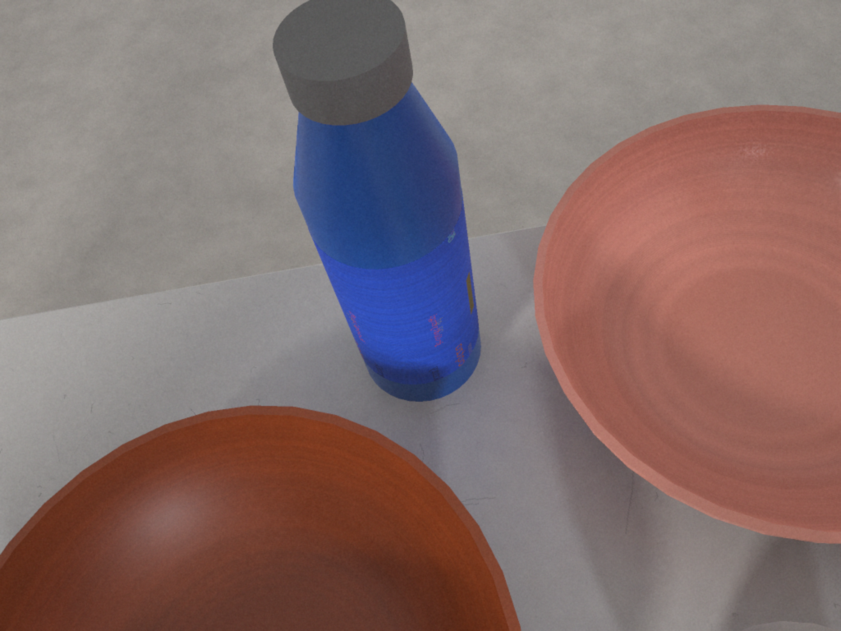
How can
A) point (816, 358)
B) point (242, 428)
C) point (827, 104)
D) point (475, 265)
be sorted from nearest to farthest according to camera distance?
point (242, 428) → point (816, 358) → point (475, 265) → point (827, 104)

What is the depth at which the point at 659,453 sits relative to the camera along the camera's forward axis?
24.3 cm

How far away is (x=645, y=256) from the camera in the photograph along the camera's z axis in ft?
0.952

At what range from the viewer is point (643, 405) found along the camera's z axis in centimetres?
26.0

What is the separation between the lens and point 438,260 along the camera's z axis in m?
0.212

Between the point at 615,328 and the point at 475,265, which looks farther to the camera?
the point at 475,265

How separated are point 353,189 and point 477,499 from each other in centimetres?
12.5

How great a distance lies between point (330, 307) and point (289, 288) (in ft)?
0.069

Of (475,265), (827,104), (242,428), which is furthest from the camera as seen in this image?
(827,104)

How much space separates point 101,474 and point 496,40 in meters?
1.391

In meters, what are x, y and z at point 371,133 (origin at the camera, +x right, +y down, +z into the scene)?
(-0.011, -0.042, 0.176)

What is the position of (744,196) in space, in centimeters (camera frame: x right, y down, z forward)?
(12.6, -4.6, 29.2)

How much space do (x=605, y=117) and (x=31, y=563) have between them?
1.262 m

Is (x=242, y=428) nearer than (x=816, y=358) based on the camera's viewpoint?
Yes

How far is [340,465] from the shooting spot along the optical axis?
23.9 centimetres

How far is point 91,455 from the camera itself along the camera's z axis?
28.7cm

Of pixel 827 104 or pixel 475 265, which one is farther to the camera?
pixel 827 104

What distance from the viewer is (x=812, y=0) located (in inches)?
55.64

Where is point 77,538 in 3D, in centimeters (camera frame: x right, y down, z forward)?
(-10.7, 6.9, 23.4)

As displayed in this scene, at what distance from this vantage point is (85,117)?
1510mm

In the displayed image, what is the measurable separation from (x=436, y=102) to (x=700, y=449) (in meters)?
1.236

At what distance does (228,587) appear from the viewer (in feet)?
0.819

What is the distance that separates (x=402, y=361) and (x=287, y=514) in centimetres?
6.4
